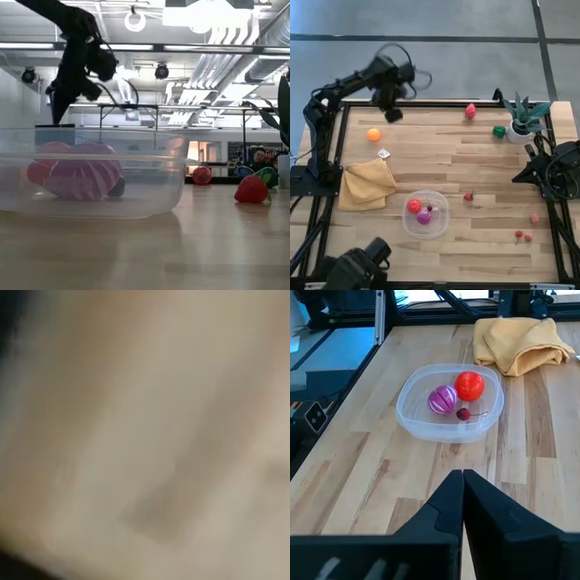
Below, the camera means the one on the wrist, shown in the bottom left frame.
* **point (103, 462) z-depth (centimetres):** 28.7
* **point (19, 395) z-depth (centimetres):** 28.5
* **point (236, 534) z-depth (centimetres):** 28.2
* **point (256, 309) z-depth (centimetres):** 23.0
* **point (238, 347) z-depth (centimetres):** 24.0
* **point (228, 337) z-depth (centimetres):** 23.9
